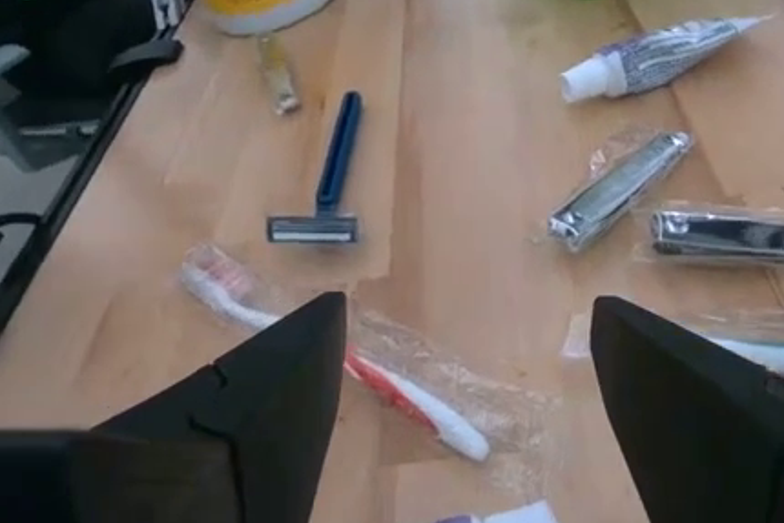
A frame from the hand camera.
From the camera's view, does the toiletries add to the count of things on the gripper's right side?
Yes
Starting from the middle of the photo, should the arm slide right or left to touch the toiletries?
Right
